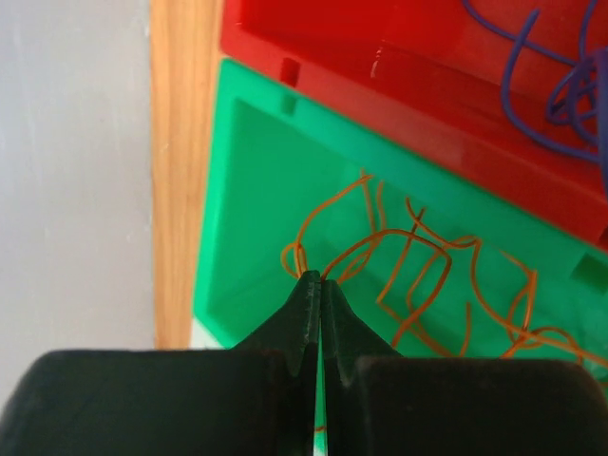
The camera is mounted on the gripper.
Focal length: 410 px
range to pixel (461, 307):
180 millimetres
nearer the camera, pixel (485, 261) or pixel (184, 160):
Pixel (485, 261)
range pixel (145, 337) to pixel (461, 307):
373 millimetres
